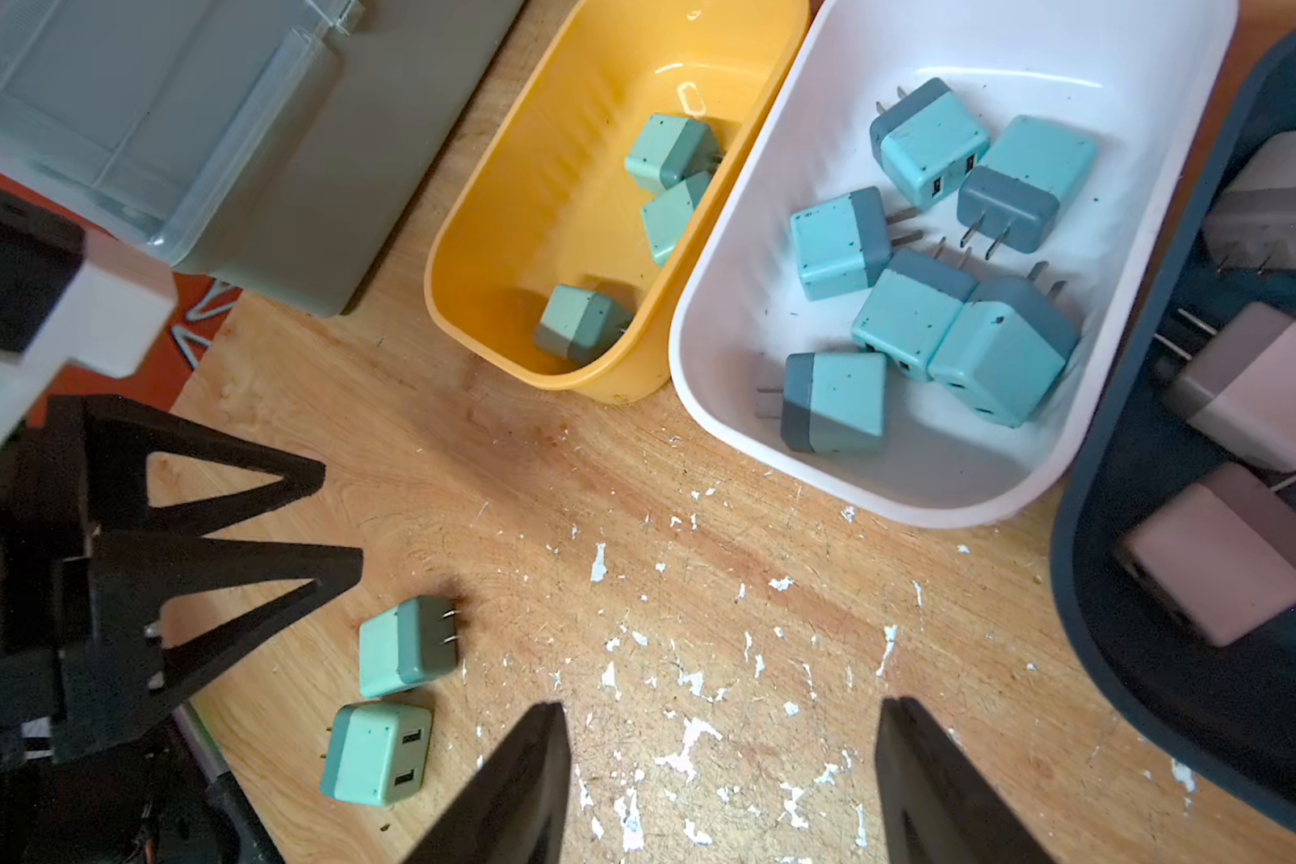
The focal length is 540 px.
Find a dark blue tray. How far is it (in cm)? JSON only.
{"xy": [1247, 709], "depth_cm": 18.7}
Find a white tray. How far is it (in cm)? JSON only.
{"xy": [1080, 36], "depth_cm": 24.6}
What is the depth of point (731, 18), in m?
0.331
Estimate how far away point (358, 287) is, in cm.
45.0
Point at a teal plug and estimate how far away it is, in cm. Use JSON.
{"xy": [379, 736], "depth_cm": 28.3}
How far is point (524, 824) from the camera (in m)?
0.081
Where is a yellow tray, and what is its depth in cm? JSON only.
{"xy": [681, 36], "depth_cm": 36.5}
